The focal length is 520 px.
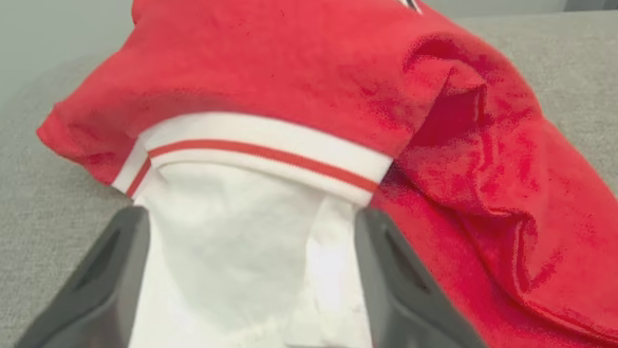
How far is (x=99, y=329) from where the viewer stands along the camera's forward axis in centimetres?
7.3

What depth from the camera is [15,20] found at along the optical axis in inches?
24.84

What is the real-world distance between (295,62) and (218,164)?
42 millimetres

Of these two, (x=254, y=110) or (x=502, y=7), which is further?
(x=502, y=7)

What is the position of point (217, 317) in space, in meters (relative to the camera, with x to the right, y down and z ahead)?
(-0.033, 0.051, 0.180)

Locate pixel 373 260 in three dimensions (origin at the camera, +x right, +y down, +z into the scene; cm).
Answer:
(1.1, 1.6, 9.6)

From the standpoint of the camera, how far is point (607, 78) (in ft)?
0.94

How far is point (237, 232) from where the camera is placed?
0.567 feet

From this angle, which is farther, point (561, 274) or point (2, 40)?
point (2, 40)

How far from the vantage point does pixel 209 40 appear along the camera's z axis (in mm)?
185

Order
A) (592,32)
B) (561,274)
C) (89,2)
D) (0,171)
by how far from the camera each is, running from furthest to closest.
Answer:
(89,2), (592,32), (0,171), (561,274)

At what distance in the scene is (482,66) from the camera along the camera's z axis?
0.18m

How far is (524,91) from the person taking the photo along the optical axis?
19.5cm

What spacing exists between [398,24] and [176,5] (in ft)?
0.29

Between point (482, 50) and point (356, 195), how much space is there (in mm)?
67

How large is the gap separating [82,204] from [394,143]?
16.4 cm

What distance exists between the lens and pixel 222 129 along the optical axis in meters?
0.18

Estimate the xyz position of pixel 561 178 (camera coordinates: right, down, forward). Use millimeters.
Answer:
(94, 2, 208)

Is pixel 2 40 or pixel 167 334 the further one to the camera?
pixel 2 40

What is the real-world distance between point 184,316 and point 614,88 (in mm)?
238

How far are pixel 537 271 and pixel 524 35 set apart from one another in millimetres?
192

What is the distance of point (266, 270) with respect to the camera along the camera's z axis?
0.17 meters

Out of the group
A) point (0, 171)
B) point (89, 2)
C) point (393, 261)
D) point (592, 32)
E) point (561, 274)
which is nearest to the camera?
point (393, 261)
